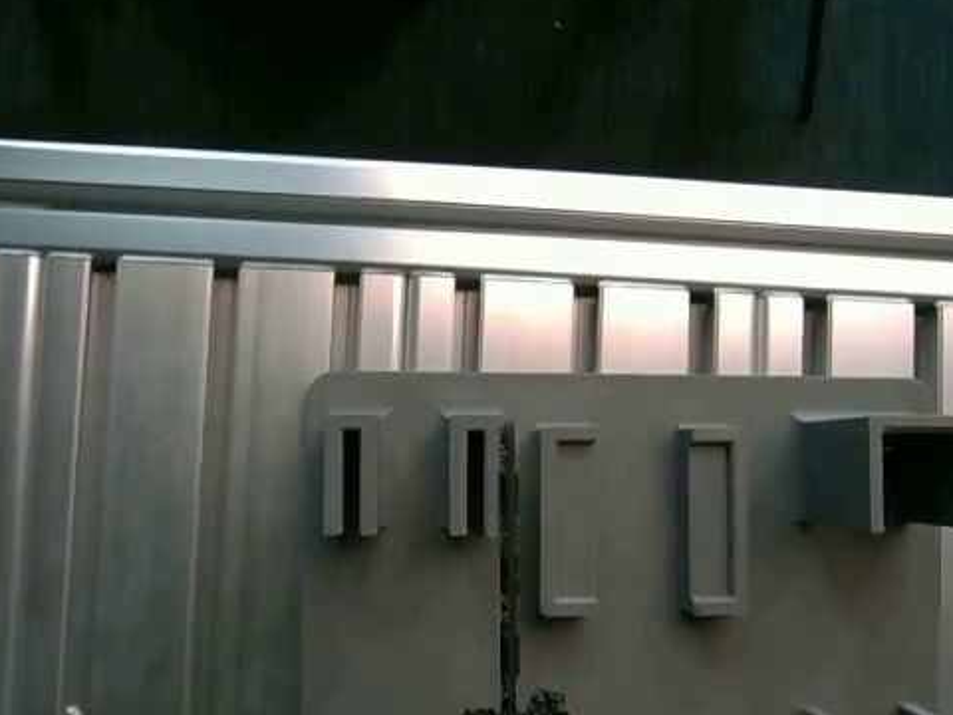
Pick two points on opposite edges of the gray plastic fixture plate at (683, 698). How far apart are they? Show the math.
True size ~ 20.7 cm
Edges: (304, 591), (937, 599)
Size in pixels = sqrt((937 - 304)**2 + (599 - 591)**2) = 633 px
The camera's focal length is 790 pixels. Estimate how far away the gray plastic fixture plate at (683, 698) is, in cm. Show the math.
Depth = focal length * true size / size in pixels = 790 * 20.7 / 633 = 25.8 cm
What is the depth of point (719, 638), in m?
0.251
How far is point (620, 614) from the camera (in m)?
0.250
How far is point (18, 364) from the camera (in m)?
0.250
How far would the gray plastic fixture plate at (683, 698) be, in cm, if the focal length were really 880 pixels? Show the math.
Depth = focal length * true size / size in pixels = 880 * 20.7 / 633 = 28.8 cm
